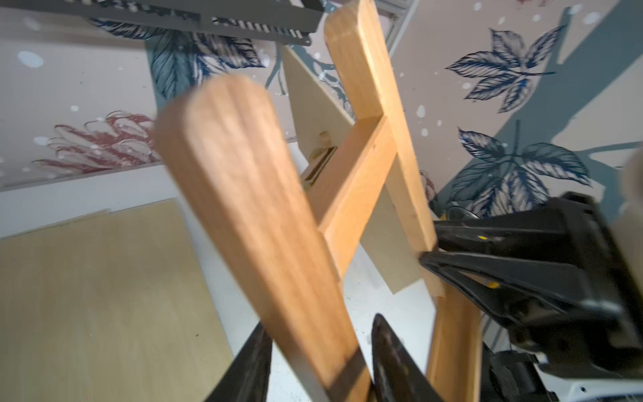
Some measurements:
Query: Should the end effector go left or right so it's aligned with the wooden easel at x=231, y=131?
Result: left
